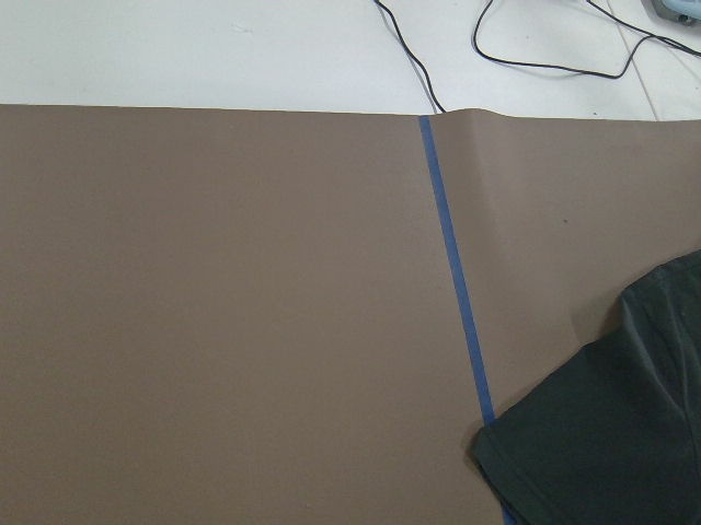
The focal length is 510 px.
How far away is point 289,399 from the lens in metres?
0.36

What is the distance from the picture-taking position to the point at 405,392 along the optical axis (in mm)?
382

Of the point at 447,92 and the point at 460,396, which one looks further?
the point at 447,92

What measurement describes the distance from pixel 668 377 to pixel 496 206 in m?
0.21

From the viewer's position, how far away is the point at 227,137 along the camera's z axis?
1.410 ft

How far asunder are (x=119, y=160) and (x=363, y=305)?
0.734 feet

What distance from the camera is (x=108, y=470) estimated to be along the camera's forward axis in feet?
1.06

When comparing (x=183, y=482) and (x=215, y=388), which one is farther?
(x=215, y=388)

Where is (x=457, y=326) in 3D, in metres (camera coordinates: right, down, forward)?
(0.086, 0.049, 0.411)

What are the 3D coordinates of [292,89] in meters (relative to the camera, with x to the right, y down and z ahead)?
(-0.067, -0.205, 0.591)

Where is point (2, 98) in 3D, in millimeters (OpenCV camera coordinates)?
(-346, -166, 502)

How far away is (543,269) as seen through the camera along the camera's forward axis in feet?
1.48

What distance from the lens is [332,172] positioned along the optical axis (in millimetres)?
439

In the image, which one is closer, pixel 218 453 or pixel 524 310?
pixel 218 453

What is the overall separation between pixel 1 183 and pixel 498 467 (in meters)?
0.42

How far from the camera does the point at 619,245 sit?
479mm

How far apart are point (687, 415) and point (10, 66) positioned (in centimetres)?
71.9

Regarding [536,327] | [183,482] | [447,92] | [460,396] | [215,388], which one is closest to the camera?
[183,482]

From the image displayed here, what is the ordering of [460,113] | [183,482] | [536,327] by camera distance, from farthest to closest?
[460,113]
[536,327]
[183,482]

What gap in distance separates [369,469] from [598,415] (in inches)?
7.64

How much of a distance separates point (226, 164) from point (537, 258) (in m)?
0.28

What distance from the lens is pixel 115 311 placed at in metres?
0.36

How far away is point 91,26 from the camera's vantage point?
56.1 cm
